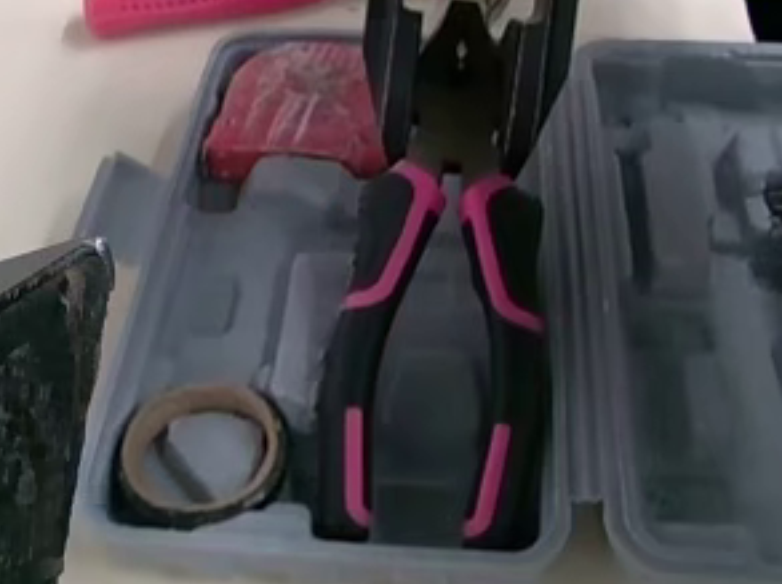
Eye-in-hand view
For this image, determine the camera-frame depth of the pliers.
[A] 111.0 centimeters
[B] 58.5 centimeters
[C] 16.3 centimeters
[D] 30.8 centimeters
D
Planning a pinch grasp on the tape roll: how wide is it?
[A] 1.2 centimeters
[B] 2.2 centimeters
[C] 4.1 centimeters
C
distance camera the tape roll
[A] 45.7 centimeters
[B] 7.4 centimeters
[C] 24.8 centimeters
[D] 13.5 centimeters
C
